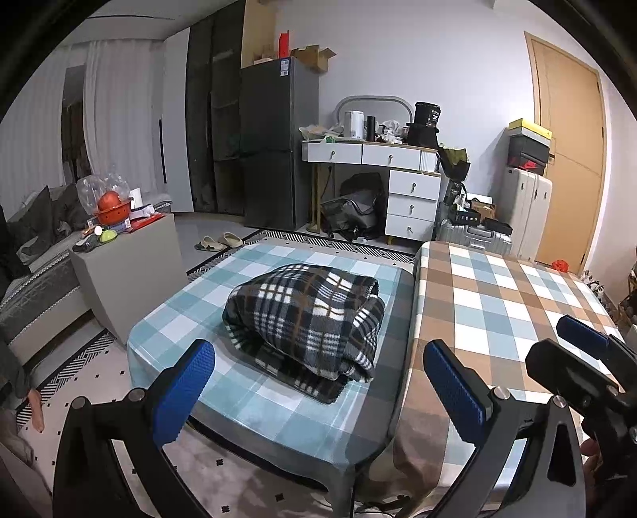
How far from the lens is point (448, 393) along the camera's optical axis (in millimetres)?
71

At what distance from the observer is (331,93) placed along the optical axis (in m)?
1.57

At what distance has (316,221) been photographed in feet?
5.82

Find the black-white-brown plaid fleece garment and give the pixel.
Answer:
(305, 319)

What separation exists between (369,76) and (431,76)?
475mm

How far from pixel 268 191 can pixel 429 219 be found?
111.7cm

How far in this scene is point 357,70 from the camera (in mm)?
1409

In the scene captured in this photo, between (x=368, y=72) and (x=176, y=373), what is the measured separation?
210.1cm

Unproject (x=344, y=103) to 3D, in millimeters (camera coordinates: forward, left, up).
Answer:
(1549, -209, 1301)

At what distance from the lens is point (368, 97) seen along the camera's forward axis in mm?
1450

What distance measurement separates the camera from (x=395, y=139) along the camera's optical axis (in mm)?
1236

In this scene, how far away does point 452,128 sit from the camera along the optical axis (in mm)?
1342

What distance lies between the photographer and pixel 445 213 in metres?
1.28

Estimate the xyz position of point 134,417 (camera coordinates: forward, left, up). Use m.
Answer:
(0.045, 0.050, -0.040)

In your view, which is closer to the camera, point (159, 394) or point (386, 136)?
point (159, 394)

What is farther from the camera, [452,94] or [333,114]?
[333,114]

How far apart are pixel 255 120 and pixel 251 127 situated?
63 millimetres
